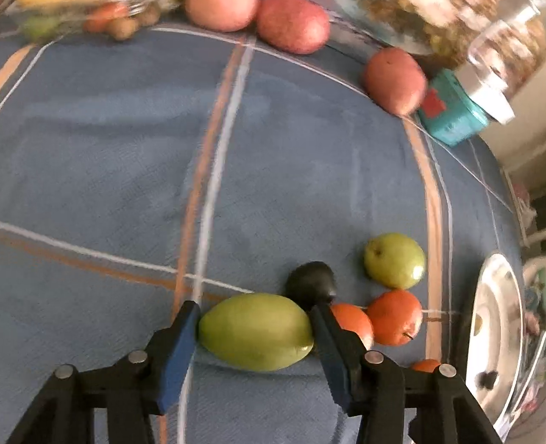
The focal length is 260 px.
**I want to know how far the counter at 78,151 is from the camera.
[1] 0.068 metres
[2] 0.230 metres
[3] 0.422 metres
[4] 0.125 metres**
[4] 0.125 metres

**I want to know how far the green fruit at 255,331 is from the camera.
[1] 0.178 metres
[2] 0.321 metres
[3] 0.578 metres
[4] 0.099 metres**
[4] 0.099 metres

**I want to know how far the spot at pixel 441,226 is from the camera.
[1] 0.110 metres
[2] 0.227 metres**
[2] 0.227 metres

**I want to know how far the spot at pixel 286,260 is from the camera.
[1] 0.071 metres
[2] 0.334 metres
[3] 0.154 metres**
[3] 0.154 metres

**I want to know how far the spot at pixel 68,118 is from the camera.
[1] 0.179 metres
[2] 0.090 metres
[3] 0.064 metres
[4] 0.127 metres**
[4] 0.127 metres

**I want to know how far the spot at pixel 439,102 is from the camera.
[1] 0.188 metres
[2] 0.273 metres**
[2] 0.273 metres

